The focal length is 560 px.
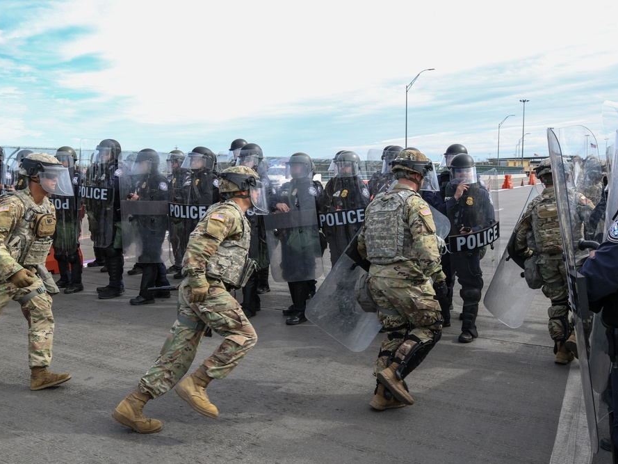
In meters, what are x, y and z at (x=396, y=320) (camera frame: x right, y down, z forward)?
(0.63, 0.63, 4.05)

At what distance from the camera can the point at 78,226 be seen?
7.86 m

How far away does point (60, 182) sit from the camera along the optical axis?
4573 millimetres

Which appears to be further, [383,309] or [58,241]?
[58,241]

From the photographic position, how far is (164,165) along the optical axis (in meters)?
7.38

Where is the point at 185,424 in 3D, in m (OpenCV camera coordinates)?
(-0.82, 1.28, 3.74)

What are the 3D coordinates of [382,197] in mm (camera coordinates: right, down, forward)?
(536, -253, 4110)

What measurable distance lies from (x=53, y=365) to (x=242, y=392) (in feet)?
5.84

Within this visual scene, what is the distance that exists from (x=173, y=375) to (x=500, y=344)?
327 centimetres

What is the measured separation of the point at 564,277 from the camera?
4.79 m

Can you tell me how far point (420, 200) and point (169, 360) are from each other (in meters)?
2.02

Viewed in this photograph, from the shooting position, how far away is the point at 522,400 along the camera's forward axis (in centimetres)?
411

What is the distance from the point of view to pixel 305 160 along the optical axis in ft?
21.6

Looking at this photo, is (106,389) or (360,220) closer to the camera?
(106,389)

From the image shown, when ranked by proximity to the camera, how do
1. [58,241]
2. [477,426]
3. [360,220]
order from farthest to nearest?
1. [58,241]
2. [360,220]
3. [477,426]

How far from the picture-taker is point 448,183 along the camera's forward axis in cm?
606

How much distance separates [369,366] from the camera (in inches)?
191

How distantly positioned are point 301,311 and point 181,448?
3.11 meters

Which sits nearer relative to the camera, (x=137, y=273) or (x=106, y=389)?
(x=106, y=389)

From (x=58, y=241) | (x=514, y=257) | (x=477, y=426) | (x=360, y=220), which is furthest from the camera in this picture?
(x=58, y=241)

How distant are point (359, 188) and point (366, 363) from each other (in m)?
2.17

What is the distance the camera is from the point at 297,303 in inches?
252

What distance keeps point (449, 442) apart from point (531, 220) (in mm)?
2318
